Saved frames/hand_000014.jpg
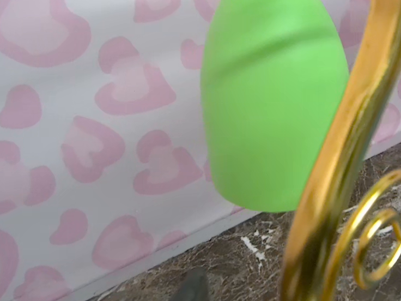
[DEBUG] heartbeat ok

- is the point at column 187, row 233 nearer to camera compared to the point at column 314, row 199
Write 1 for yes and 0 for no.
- 0
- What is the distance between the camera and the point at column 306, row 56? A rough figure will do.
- approx. 6 in
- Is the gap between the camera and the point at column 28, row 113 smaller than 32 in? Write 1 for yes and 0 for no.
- 1
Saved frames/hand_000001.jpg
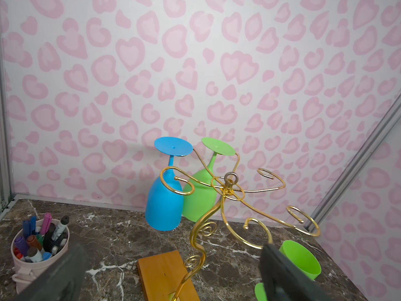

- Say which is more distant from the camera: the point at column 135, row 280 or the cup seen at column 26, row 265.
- the point at column 135, row 280
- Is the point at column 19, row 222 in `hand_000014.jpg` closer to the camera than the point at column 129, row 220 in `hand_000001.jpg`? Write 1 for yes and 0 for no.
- 1
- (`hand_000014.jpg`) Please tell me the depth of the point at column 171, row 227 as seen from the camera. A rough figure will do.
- approx. 18 in
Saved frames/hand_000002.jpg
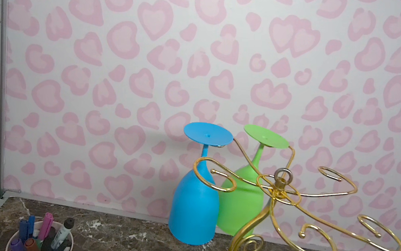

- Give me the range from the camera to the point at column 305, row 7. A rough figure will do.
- approx. 22 in
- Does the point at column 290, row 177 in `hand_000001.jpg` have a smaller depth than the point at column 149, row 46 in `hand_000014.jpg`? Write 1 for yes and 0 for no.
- 0
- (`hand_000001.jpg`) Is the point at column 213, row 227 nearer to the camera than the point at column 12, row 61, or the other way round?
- the point at column 12, row 61
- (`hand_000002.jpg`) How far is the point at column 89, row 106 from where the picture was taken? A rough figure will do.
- approx. 22 in
